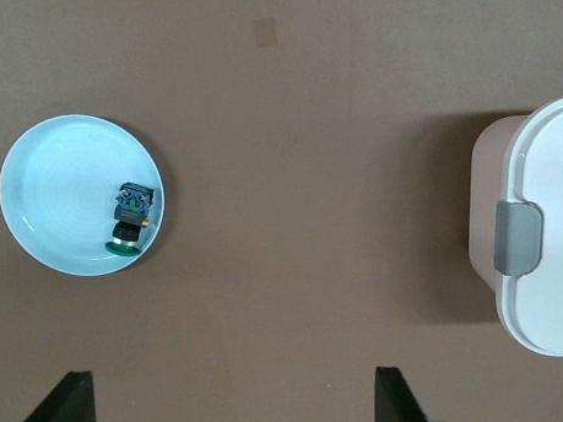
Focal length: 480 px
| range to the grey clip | 404 mm |
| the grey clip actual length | 67 mm |
